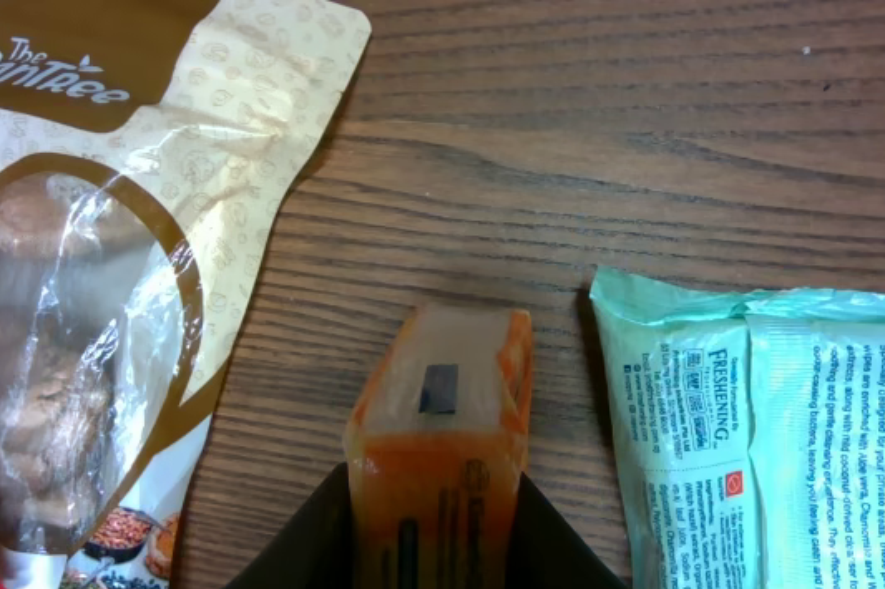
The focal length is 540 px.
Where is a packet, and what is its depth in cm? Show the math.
Location: (435, 428)
Endpoints: (345, 447), (526, 458)
Size in the image = √((526 - 345)² + (458 - 447)²) = 181 px
True size ≈ 2.6 cm
Distance from the camera = focal length · true size / size in the image = 540 · 2.6 / 181 = 7.8 cm
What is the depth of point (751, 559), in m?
0.115
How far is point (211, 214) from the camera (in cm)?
14.4
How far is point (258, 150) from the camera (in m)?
0.141
